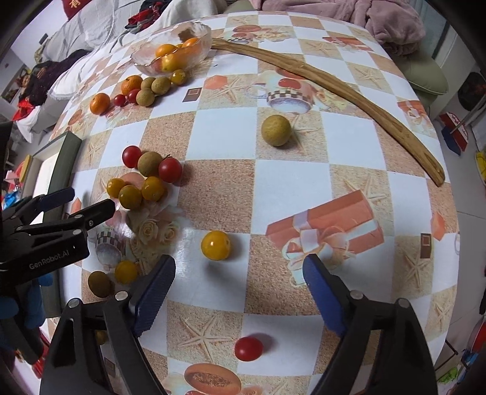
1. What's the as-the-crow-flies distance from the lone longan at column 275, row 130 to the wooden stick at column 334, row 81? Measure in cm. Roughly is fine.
12
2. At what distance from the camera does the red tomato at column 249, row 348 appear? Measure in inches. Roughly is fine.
4
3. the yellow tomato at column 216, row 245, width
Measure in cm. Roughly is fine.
2
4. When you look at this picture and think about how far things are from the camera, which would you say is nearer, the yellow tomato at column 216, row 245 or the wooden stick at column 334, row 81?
yellow tomato
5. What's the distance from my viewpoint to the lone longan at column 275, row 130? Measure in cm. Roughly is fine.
14
